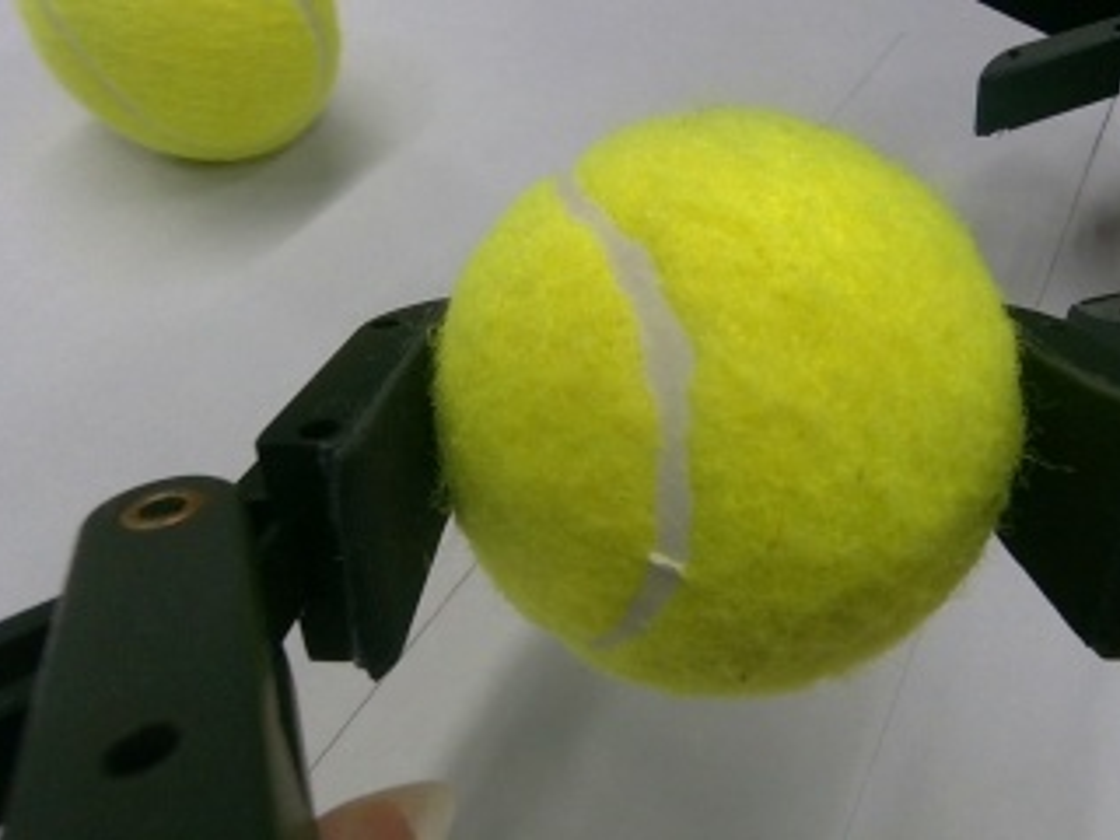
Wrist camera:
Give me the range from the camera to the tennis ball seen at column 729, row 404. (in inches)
2.9 inches or so.
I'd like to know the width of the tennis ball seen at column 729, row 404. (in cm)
My estimate is 6.6 centimeters.
